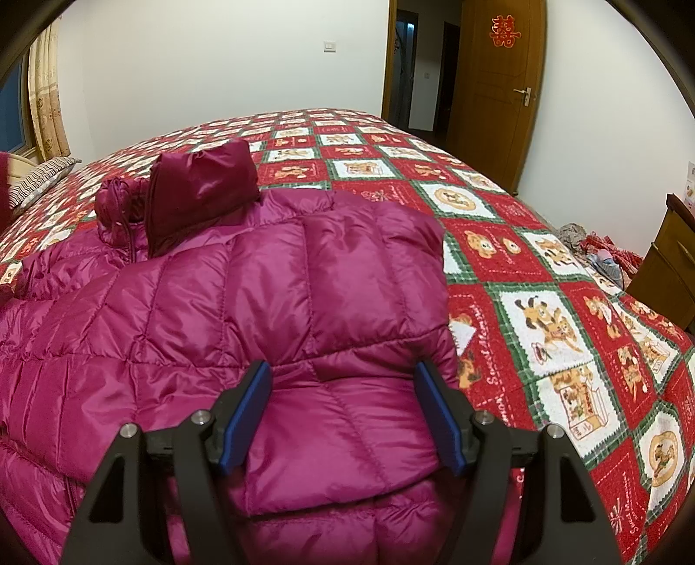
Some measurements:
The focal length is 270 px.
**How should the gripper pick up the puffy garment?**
Pinch a fold gently and lift slowly.

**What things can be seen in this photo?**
A shiny magenta quilted jacket lies on a bed with a patterned cover, with a curtain, a light switch, an open wooden door, some piled cloth and a piece of wooden furniture around it.

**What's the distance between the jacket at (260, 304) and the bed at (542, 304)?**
0.19 m.

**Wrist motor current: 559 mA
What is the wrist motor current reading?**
559 mA

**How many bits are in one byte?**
Eight bits.

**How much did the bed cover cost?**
The photo doesn't show what the bed cover cost, so I can't tell.

